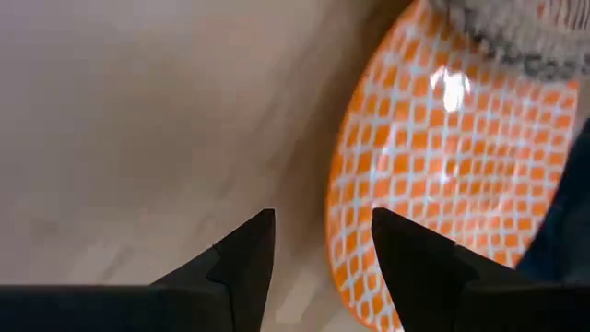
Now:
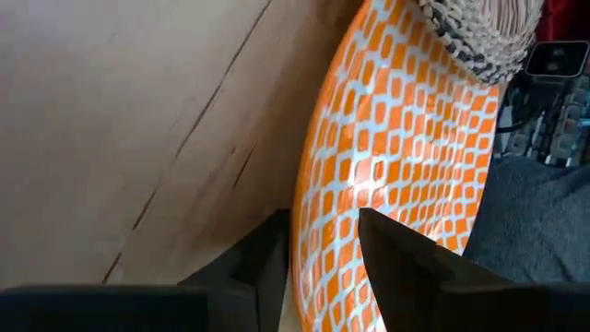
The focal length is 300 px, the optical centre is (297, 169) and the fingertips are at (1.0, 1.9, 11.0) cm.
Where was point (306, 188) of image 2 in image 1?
[339, 174]
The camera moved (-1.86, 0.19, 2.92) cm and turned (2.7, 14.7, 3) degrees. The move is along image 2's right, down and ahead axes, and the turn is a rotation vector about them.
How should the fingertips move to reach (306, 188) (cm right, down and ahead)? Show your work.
Match in image 1: (339, 174)
Lens distortion: small
Without the rotation = (339, 174) rotated by (-2.7, -14.7, -3) degrees = (262, 188)
Shift in x = 262 − 306 = -44 px
Pixels from centre = 262 − 297 = -35 px
Depth = (focal length × move right − pixels from centre × move ahead) ÷ shift = (300 × (-1.86) − (-35) × 2.92) ÷ (-44) = (-558 − (-102.2)) ÷ (-44) = -455.8 ÷ (-44) = 10.4 cm
Right of the camera = (x − centre x) × depth ÷ focal length = (306 − 297) × 10.4 ÷ 300 = 0.3 cm
Down from the camera = (y − centre y) × depth ÷ focal length = (188 − 169) × 10.4 ÷ 300 = 0.7 cm
From the fingertips = (right, down, depth) − fingertips = (0.3, 0.7, 10.4) − (1.0, 1.9, 11.0) = (-0.7, -1.2, -0.6) cm
Between the fingers? maybe
